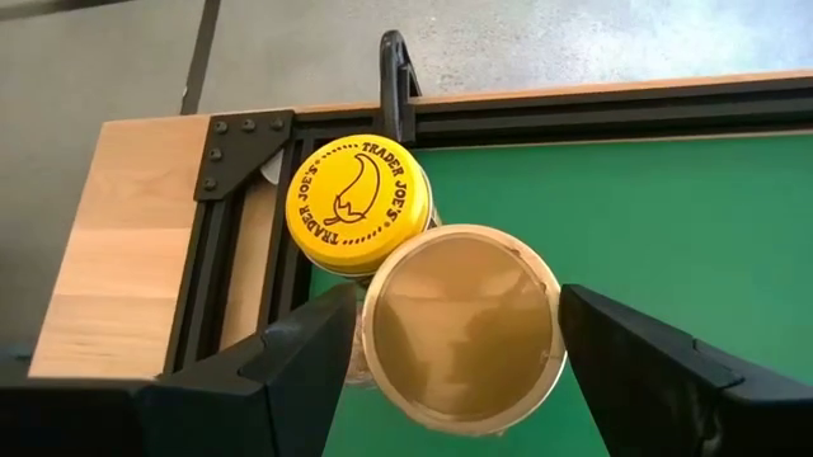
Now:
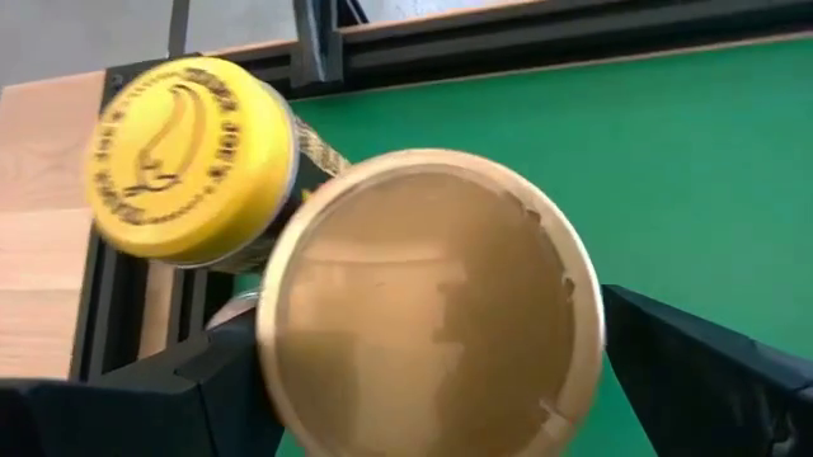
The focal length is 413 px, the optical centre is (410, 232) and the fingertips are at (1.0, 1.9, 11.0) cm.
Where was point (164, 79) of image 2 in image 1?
[346, 148]
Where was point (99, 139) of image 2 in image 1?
[301, 184]
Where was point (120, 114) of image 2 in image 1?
[315, 169]
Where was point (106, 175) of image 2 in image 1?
[305, 209]
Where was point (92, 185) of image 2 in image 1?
[298, 216]
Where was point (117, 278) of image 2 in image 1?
[210, 290]
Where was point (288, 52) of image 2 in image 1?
[371, 116]
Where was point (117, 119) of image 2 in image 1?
[313, 172]
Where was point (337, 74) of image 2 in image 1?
[410, 136]
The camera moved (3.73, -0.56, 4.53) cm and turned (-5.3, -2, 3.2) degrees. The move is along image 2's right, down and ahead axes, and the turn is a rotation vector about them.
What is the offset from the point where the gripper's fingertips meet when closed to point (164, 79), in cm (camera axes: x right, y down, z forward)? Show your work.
Match in image 1: (346, 148)
Lens distortion: small
Without the rotation = (346, 148) rotated by (5.3, 2, -3.2) degrees = (354, 111)
Parallax in x = 354 - 164 = 190 px
Pixels from centre = 354 - 410 = -56 px
Depth = (focal length * move right - pixels from centre * move ahead) / parallax = (413 * 3.73 - (-56) * 4.53) / 190 = (1540.49 - (-253.68)) / 190 = 1794.17 / 190 = 9.4 cm
Right of the camera = (x - centre x) * depth / focal length = (164 - 410) * 9.4 / 413 = -5.6 cm
Down from the camera = (y - centre y) * depth / focal length = (79 - 232) * 9.4 / 413 = -3.5 cm
From the fingertips = (right, down, depth) - fingertips = (-5.6, -3.5, 9.4) - (1.0, 1.9, 11.0) = (-6.6, -5.4, -1.6) cm
Is that point where the fingertips would close? no
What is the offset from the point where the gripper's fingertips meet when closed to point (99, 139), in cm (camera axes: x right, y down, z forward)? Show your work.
Match in image 1: (301, 184)
Lens distortion: small
Without the rotation = (301, 184) rotated by (5.3, 2, -3.2) degrees = (311, 151)
Parallax in x = 311 - 99 = 212 px
Pixels from centre = 311 - 410 = -99 px
Depth = (focal length * move right - pixels from centre * move ahead) / parallax = (413 * 3.73 - (-99) * 4.53) / 212 = (1540.49 - (-448.47)) / 212 = 1988.96 / 212 = 9.4 cm
Right of the camera: about -7.2 cm
Down from the camera: about -2.2 cm
From the fingertips = (right, down, depth) - fingertips = (-7.2, -2.2, 9.4) - (1.0, 1.9, 11.0) = (-8.2, -4.1, -1.6) cm
Is that point where the fingertips would close? no
